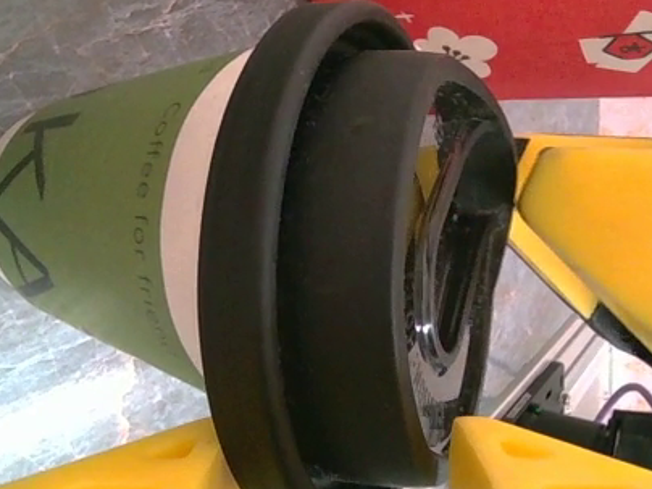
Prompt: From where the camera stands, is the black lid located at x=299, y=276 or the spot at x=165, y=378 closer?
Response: black lid located at x=299, y=276

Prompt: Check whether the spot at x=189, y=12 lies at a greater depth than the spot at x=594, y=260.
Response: yes

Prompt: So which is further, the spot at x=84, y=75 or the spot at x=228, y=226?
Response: spot at x=84, y=75

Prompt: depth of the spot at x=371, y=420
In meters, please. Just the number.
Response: 0.080

